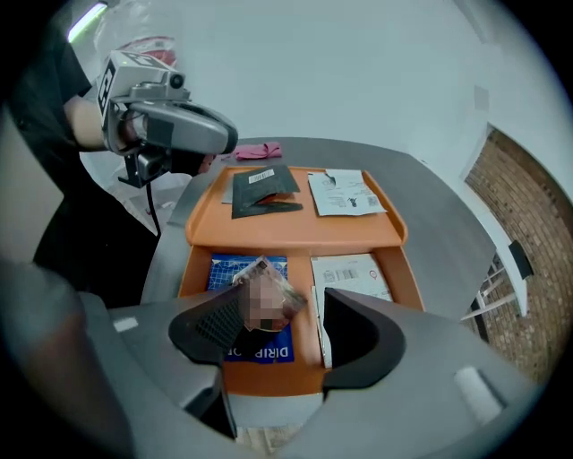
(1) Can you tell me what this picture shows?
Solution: A gripper's view of a grey table with orange bins of flat packets on it, while a person on the left holds another gripper device.
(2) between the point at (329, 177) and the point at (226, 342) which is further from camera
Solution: the point at (329, 177)
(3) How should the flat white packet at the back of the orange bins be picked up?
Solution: Gently pinch it by one edge.
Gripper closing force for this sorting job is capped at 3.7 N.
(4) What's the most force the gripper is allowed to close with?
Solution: 3.7 N
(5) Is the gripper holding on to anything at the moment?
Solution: Yes, it seems to have a small, shiny, crumpled packet between its two dark jaws.
